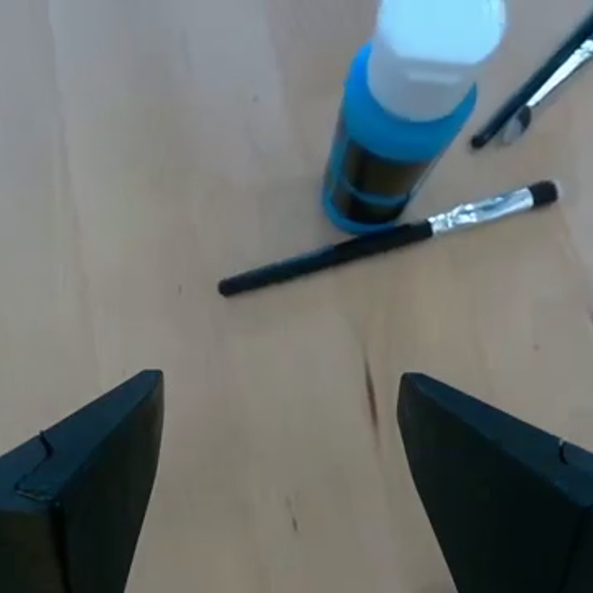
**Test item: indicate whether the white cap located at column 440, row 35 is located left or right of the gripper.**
Right

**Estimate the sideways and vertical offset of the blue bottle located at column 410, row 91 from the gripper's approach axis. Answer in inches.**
Right: 1.2 in; up: 2.3 in

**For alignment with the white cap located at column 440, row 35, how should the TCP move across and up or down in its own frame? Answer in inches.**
Right: 1.4 in; up: 2.8 in

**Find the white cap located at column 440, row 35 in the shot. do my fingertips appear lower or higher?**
Lower

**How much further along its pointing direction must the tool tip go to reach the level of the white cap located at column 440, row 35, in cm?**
3.0 cm

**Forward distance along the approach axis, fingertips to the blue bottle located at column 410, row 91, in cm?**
3.5 cm

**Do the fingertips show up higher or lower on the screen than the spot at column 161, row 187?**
Lower

